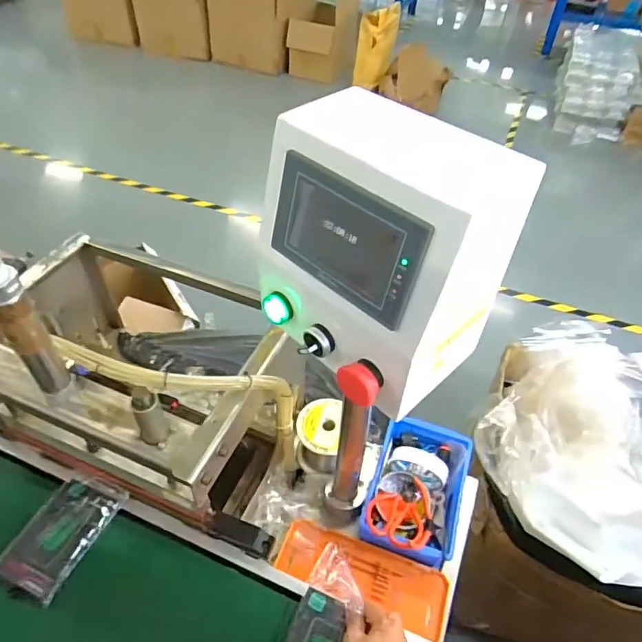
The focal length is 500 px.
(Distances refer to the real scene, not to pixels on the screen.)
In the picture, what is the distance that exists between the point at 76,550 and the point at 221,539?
18.0cm

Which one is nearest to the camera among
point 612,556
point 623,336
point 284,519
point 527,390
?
point 284,519

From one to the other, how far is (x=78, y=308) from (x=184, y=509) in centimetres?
37.9

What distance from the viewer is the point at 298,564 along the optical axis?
70.9 centimetres

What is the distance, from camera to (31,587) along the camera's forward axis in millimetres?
595

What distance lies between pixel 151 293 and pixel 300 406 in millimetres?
921

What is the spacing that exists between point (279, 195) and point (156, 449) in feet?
0.995

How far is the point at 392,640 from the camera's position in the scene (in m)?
0.526

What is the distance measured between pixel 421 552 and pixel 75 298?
63.9 centimetres

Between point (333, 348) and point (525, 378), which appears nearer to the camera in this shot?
point (333, 348)

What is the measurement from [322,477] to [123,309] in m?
1.025

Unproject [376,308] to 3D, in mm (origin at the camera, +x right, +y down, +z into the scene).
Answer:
(41, -9, 369)

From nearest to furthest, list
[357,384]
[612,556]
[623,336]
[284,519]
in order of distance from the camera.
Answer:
[357,384] < [284,519] < [612,556] < [623,336]

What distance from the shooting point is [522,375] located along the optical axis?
3.775 feet

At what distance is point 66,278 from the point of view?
75.5cm

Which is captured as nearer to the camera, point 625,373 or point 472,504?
point 472,504

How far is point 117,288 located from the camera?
1.709 metres

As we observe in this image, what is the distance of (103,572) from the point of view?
2.099 ft

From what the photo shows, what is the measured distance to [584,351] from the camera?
1029mm

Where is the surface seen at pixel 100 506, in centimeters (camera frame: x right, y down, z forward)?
(-29.2, 24.6, 66.4)

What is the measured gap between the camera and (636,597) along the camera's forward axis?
2.613 feet

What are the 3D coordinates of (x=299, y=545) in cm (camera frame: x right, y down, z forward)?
(-3.1, 32.4, 72.3)

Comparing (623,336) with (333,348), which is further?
(623,336)
